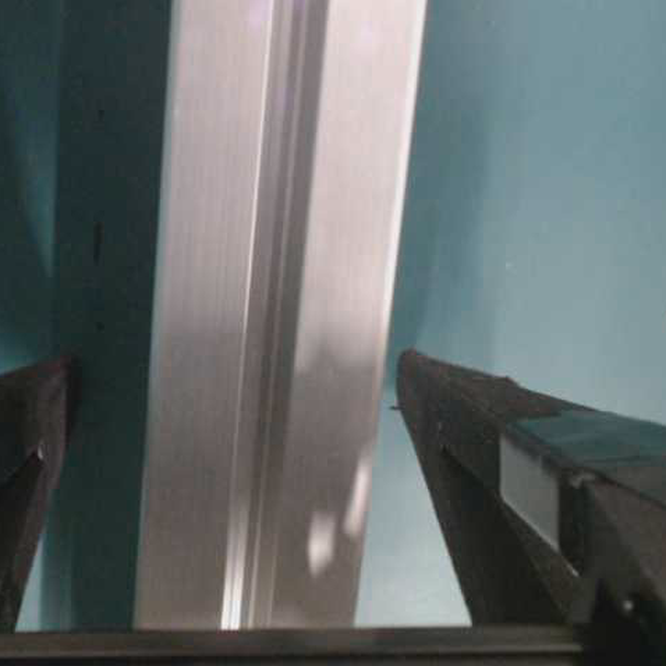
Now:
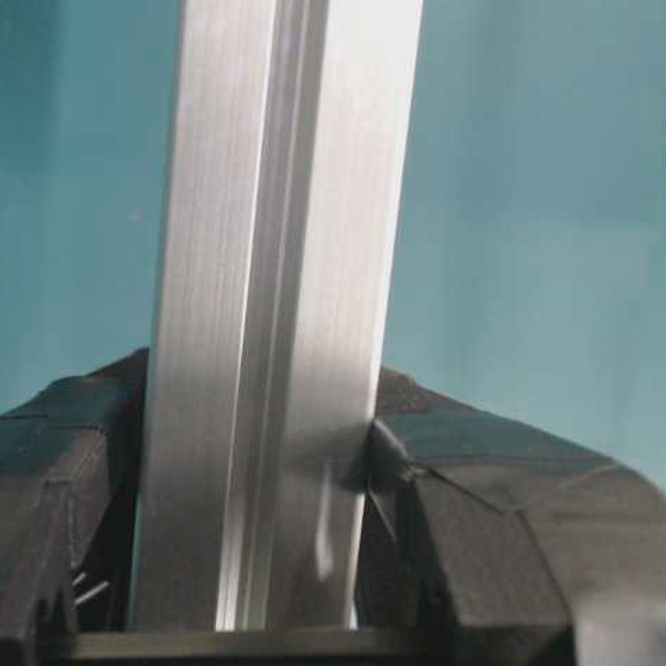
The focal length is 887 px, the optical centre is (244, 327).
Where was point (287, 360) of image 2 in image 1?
moved
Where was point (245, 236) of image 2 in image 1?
moved
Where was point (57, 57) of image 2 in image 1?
out of view
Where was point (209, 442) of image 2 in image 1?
moved
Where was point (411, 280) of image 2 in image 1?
[525, 296]
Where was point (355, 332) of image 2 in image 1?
moved
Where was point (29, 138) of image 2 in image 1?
out of view
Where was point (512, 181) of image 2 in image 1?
out of view
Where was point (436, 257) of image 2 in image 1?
[586, 234]
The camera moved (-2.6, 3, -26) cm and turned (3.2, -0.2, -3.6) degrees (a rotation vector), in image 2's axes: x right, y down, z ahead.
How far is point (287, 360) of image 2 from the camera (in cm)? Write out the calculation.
In image 1: it moved, so can't triangulate
Estimated depth ≈ 11.1 cm
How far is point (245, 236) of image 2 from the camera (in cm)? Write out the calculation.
In image 1: it moved, so can't triangulate
Estimated depth ≈ 11.1 cm
